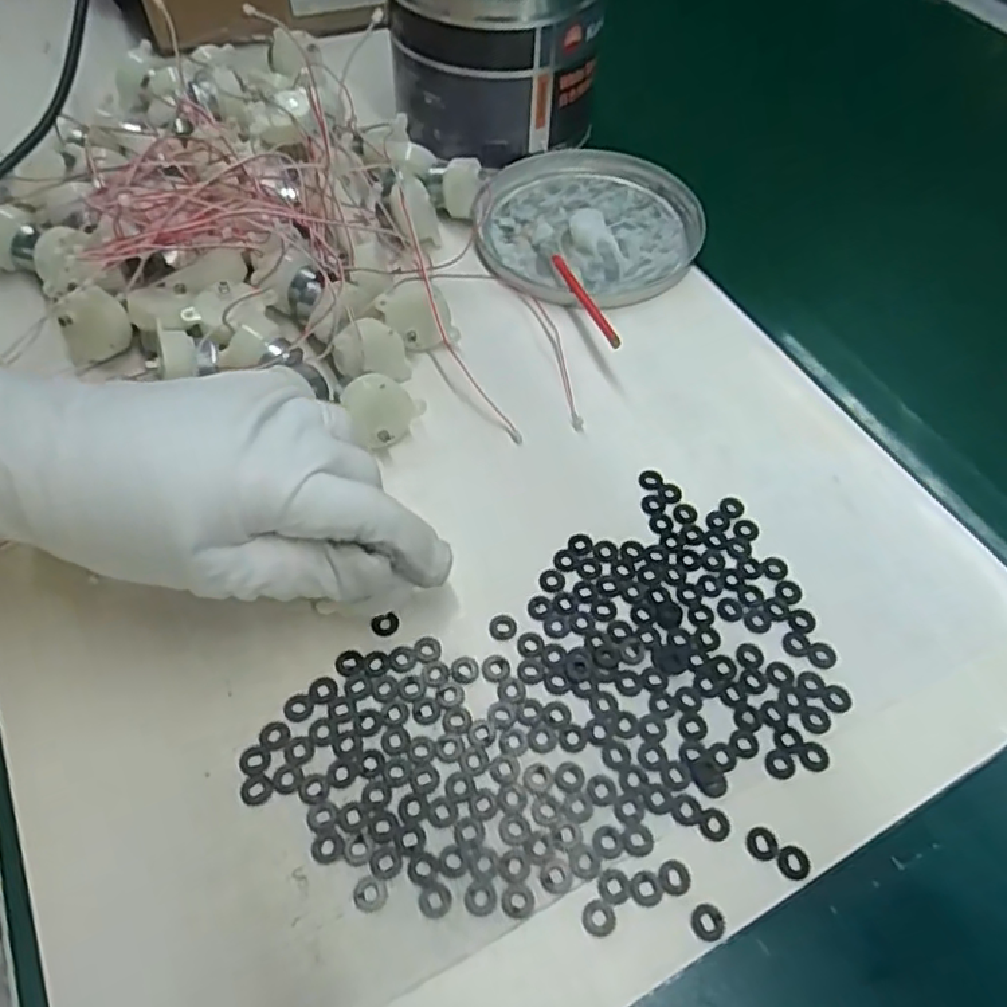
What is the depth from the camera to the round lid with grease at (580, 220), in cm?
44.1
